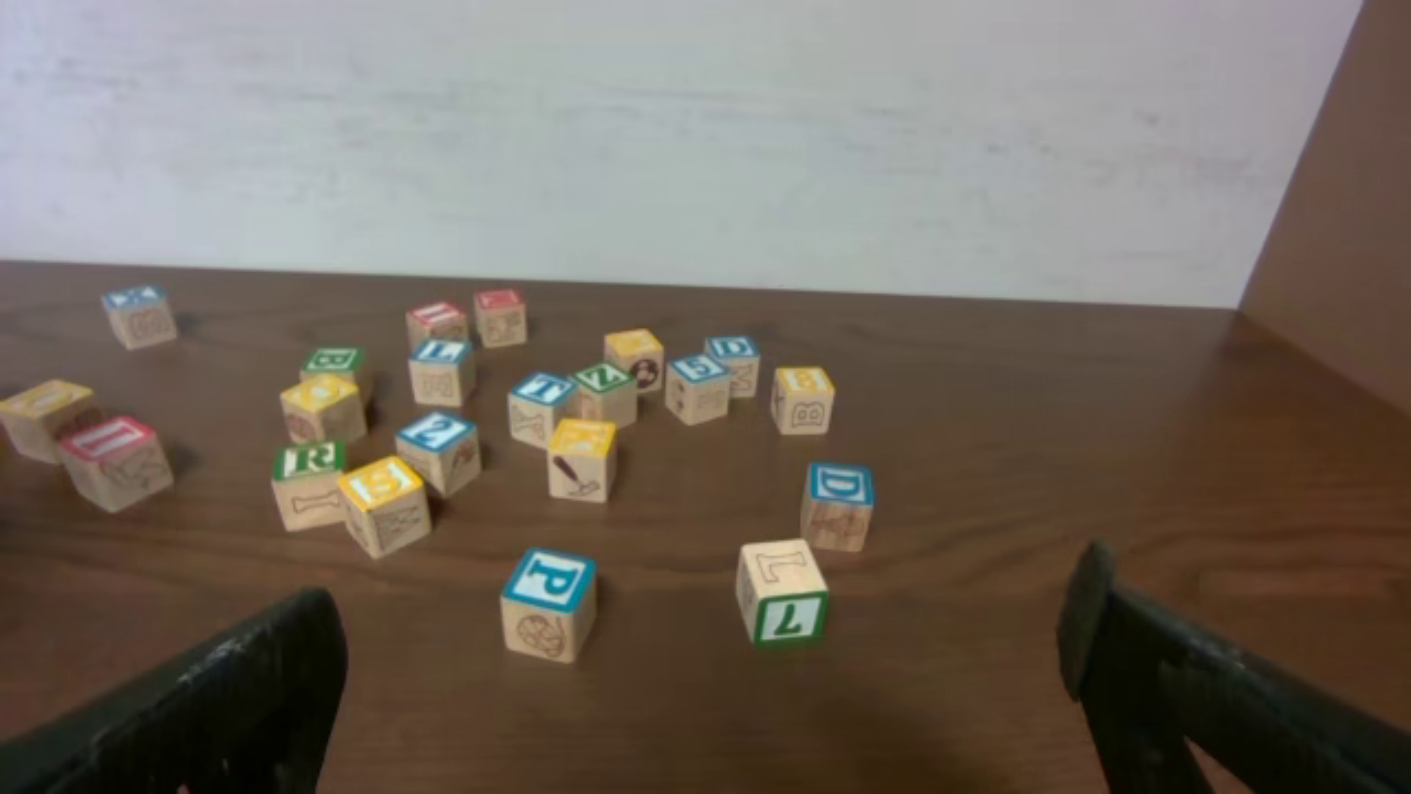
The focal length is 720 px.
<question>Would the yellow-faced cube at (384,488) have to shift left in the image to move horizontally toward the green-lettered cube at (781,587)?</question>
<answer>No</answer>
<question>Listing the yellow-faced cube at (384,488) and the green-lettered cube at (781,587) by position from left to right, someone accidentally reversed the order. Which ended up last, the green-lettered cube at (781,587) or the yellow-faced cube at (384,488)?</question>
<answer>The yellow-faced cube</answer>
